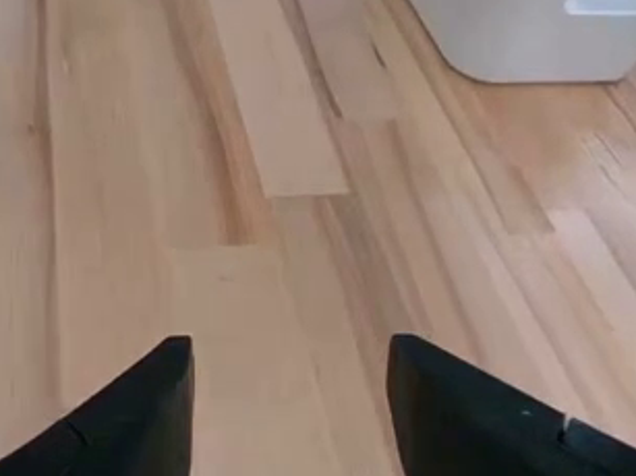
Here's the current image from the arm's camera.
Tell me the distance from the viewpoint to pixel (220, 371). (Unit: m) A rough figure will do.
0.25 m.
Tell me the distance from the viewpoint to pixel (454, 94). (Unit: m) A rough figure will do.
0.39 m.
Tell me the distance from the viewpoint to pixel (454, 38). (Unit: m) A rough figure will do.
0.39 m.
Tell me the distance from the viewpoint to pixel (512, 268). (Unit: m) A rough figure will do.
0.32 m.
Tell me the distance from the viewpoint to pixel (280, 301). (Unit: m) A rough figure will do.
0.27 m.
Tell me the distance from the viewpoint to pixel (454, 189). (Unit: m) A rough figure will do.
0.34 m.
